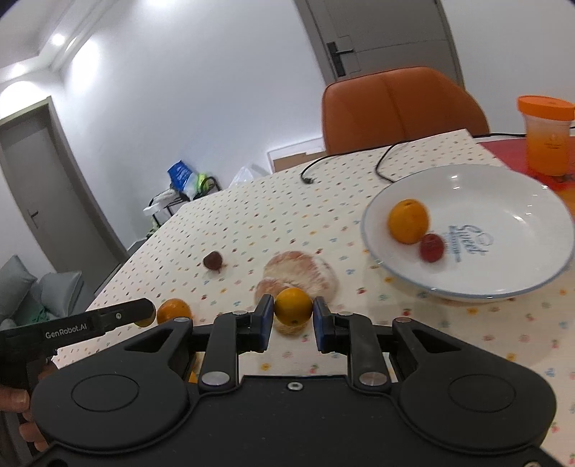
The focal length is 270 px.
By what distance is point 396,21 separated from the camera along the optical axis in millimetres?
1102

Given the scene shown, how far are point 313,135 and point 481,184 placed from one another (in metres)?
1.536

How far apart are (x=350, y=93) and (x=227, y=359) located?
0.664m

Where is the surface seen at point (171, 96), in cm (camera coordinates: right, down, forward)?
(-91.9, -104.2, 163.3)

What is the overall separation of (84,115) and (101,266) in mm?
1528

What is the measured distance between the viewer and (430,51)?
1164 millimetres

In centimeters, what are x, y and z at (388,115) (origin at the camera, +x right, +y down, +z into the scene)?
(23.7, -31.1, 60.6)

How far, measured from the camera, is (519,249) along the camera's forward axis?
175 mm

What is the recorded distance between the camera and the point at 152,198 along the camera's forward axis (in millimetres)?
2188

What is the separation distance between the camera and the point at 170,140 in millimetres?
1835

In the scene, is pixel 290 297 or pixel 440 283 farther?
pixel 440 283

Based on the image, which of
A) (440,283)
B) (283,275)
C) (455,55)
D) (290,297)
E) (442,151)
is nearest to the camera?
(290,297)

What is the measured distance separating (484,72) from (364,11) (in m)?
0.760

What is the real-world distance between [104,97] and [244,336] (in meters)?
2.624

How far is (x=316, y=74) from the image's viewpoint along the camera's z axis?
1.424m

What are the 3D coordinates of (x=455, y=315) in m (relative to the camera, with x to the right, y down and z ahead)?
(0.116, 0.057, 0.164)

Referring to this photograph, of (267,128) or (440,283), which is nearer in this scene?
(440,283)

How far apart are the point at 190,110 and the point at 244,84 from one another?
463mm

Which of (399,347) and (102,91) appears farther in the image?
(102,91)

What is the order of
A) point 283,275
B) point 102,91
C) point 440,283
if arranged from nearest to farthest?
1. point 440,283
2. point 283,275
3. point 102,91

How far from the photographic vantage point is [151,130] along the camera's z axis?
1807 millimetres

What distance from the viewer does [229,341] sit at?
74 millimetres

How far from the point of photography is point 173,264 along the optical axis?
387 millimetres
